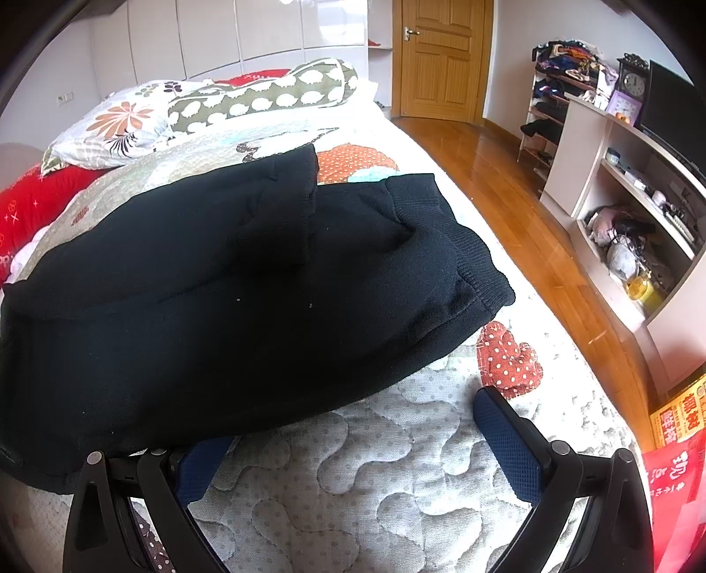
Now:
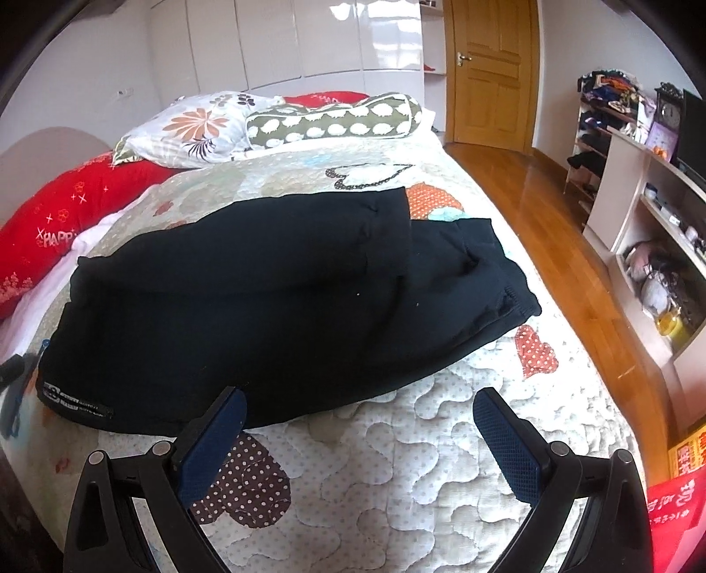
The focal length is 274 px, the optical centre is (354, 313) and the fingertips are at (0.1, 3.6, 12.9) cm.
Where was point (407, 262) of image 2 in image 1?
[314, 242]
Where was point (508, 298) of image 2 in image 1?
[464, 283]
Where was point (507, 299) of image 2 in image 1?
[462, 285]
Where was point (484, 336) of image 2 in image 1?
[433, 344]
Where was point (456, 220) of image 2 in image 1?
[385, 179]
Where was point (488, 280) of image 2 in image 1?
[431, 256]
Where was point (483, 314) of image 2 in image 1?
[427, 312]
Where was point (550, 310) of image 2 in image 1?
[524, 292]
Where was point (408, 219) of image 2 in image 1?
[313, 184]
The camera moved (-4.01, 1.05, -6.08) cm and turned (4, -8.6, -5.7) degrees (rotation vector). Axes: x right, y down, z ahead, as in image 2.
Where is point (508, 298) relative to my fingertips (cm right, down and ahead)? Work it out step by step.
In image 1: (464, 283)
Lens distortion: large, but it mostly cancels out here
Without the rotation = (464, 283) rotated by (-4, 8.6, 5.7) degrees = (516, 315)
Parallax in y = 315 - 298 = 17 px
Pixels from centre = 315 - 313 = 2 px
Depth = (focal length * move down - pixels from centre * move ahead) / parallax = (274 * 1.05 - 2 * (-6.08)) / 17 = (287.7 - (-12.16)) / 17 = 299.86 / 17 = 17.6 cm
Right of the camera ≈ 11.2 cm
Down from the camera ≈ -1.1 cm
From the fingertips = (right, down, depth) - fingertips = (11.2, -1.1, 17.6) - (0.1, 3.6, 12.9) = (11.1, -4.7, 4.7) cm
Is that point where the fingertips would close? no
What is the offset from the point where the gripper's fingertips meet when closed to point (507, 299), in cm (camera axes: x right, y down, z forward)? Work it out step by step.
In image 1: (462, 285)
Lens distortion: large, but it mostly cancels out here
Without the rotation = (462, 285) rotated by (-4, 8.6, 5.7) degrees = (514, 317)
Parallax in y = 317 - 299 = 18 px
Pixels from centre = 317 - 313 = 4 px
Depth = (focal length * move down - pixels from centre * move ahead) / parallax = (274 * 1.05 - 4 * (-6.08)) / 18 = (287.7 - (-24.32)) / 18 = 312.02 / 18 = 17.3 cm
Right of the camera ≈ 10.9 cm
Down from the camera ≈ -1.0 cm
From the fingertips = (right, down, depth) - fingertips = (10.9, -1.0, 17.3) - (0.1, 3.6, 12.9) = (10.8, -4.6, 4.4) cm
Is that point where the fingertips would close? no
